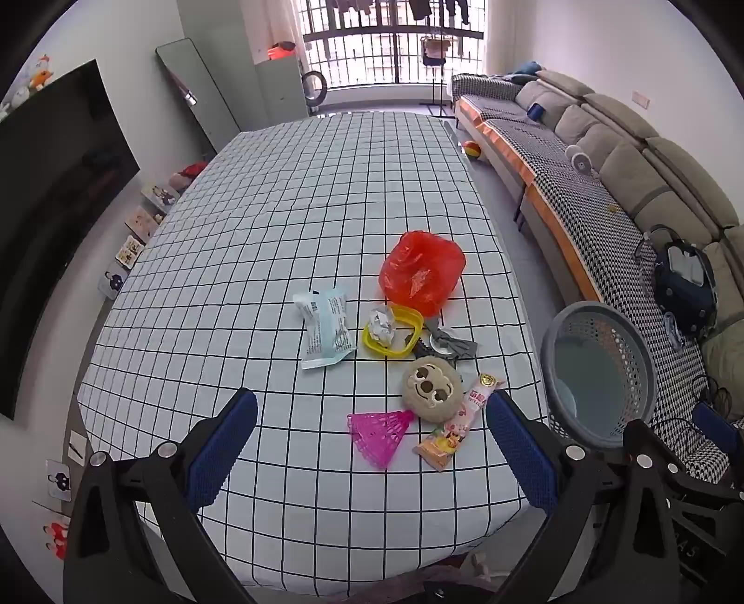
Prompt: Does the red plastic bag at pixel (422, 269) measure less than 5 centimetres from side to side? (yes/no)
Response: No.

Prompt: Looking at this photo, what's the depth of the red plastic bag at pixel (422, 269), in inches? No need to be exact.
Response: Around 14 inches.

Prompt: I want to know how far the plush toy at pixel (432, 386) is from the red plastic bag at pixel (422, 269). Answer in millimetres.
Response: Around 150 millimetres.

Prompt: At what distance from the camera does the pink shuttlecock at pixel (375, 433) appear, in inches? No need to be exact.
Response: Around 11 inches.

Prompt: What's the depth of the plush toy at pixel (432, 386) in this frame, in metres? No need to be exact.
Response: Around 0.29 metres.

